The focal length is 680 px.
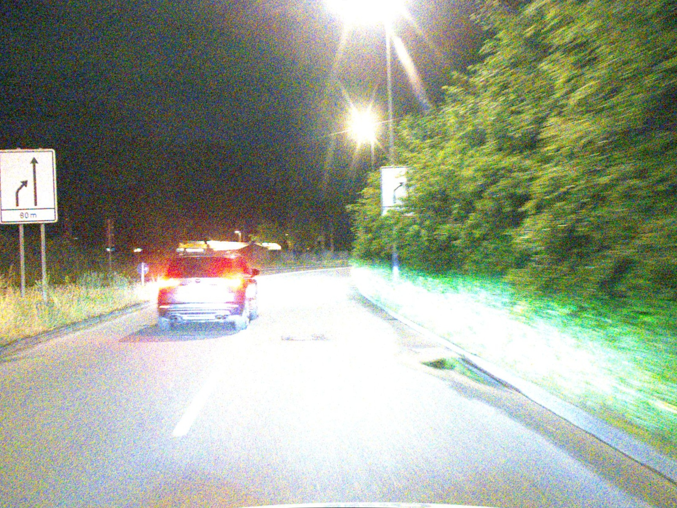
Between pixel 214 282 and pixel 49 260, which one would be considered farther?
pixel 49 260

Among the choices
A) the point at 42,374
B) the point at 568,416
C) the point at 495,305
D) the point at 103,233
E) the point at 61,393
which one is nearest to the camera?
the point at 568,416

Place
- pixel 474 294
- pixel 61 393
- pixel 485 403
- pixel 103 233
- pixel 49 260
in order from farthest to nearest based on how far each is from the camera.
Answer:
pixel 103 233
pixel 49 260
pixel 474 294
pixel 61 393
pixel 485 403

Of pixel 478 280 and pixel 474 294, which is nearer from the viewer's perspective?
pixel 474 294

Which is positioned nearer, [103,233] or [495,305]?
[495,305]

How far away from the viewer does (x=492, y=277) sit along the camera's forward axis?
15267mm

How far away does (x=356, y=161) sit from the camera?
21.9 metres

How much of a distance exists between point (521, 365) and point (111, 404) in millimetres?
4598

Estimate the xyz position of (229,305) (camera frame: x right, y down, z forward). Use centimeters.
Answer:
(-207, 92, 1299)

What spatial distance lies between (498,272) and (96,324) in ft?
30.0

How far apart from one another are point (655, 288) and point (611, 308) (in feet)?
5.09

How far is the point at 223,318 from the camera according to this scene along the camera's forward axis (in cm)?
1319

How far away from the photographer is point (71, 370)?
9318 mm

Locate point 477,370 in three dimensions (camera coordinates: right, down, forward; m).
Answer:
(1.89, 1.51, 9.31)

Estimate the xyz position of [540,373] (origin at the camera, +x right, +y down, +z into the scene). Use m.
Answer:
(2.24, 1.26, 7.57)

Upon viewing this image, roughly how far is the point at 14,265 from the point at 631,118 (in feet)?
120

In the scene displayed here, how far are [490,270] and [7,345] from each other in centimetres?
987

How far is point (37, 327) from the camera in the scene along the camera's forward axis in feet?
42.5

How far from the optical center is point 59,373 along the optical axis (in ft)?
30.0

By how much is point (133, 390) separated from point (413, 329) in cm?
712

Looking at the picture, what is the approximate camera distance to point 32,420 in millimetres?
6488

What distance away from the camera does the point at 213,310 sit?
12853mm

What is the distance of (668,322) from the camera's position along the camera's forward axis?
332 inches
